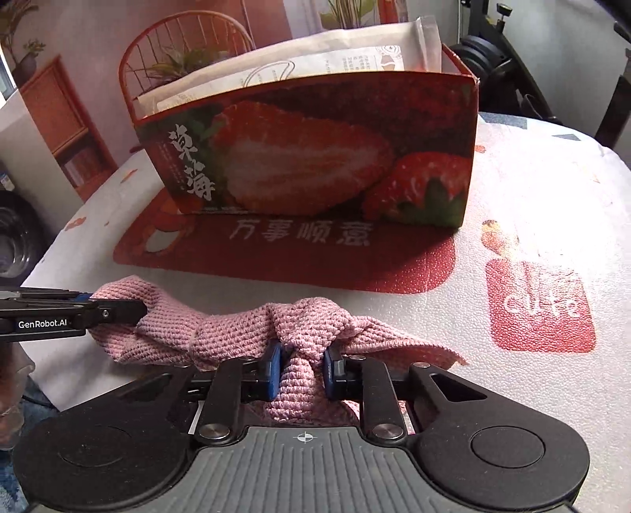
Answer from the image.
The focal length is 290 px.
In camera coordinates, pixel (104, 331) has a depth of 191 millimetres.
The direct distance between pixel (347, 262) and pixel (435, 103) works out to 136 millimetres.
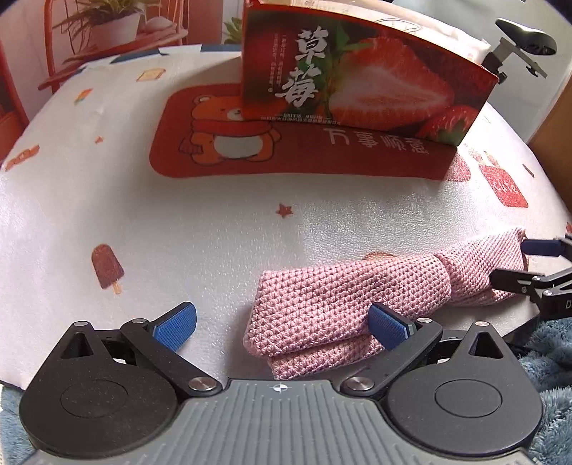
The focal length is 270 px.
In camera coordinates, pixel (284, 214) has a depth of 205 millimetres.
The direct distance between pixel (331, 156) and pixel (120, 60) works out to 471 millimetres.
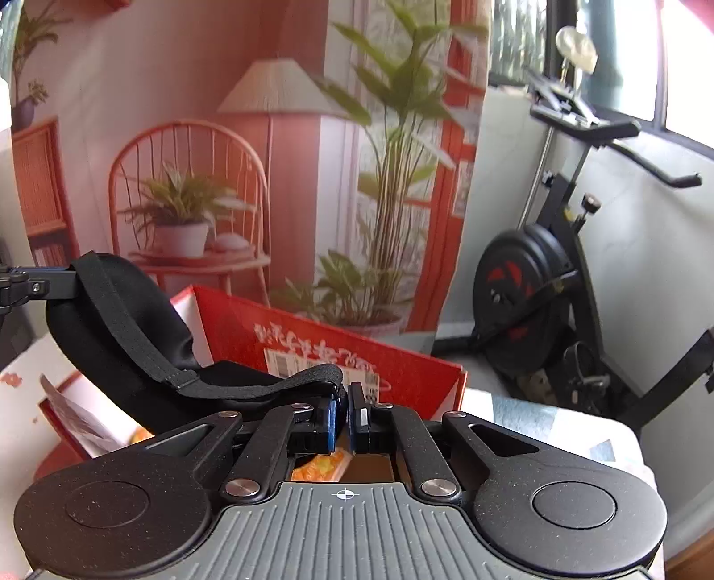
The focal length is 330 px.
In camera coordinates, pixel (383, 254) has a depth of 843 millimetres.
The direct distance between pixel (147, 379) and pixel (508, 167) works out to 1291 millimetres.
